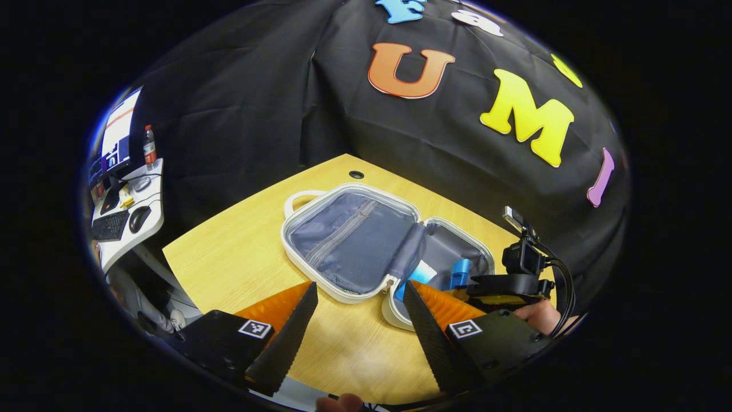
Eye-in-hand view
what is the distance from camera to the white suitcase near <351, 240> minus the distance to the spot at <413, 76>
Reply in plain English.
Close to -0.128 m.
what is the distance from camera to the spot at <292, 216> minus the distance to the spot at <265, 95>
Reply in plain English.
Close to -0.234 m.
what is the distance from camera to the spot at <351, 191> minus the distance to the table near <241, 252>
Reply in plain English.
Close to 0.144 m.
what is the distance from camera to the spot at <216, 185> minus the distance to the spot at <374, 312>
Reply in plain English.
Close to 0.384 m.
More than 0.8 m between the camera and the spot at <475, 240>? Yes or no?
no
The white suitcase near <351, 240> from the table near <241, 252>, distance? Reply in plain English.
That's roughly 0.213 m.
